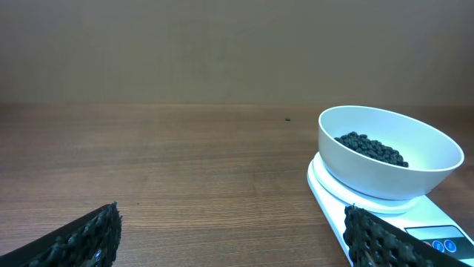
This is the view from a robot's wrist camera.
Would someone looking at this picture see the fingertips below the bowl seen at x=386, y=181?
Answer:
Yes
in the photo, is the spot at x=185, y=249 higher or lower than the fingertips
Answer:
Lower
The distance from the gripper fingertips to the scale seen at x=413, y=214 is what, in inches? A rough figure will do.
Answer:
Approximately 12 inches
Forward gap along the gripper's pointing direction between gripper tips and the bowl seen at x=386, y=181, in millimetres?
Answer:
Approximately 137 millimetres
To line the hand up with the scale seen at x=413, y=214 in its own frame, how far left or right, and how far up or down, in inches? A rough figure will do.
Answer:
9 inches to the right; 6 inches down
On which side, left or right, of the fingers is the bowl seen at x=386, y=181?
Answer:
Right
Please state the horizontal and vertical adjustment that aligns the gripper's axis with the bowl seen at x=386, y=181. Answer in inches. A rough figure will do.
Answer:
6 inches to the right; 3 inches down
